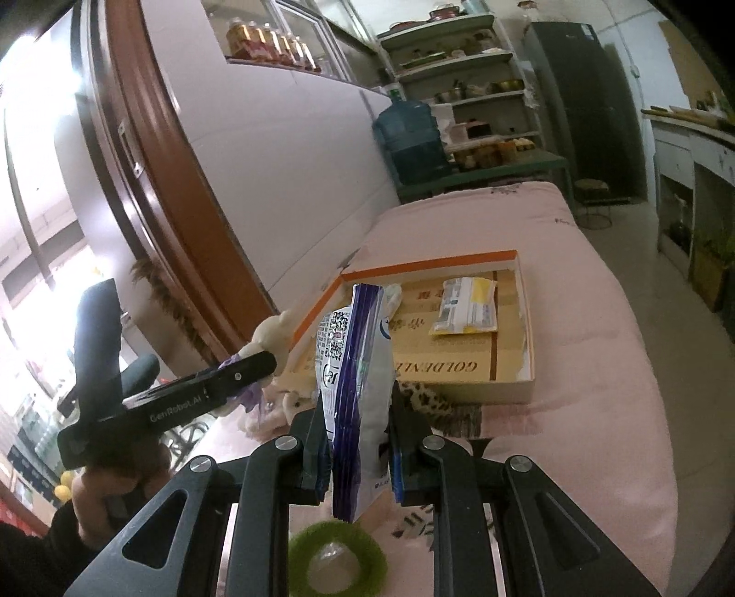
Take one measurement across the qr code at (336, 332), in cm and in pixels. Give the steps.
True size ≈ 1.5 cm
Edges: (333, 358), (340, 311)
Apparent size = sqrt((340 - 333)^2 + (358 - 311)^2) = 48 px
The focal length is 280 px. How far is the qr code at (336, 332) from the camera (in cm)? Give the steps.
Depth = focal length * true size / apparent size = 280 * 1.5 / 48 = 8.8 cm
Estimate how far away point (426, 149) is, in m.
1.109
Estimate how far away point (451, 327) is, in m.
0.296
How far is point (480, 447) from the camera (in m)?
0.194
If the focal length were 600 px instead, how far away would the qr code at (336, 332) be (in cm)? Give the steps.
Depth = focal length * true size / apparent size = 600 * 1.5 / 48 = 18.8 cm
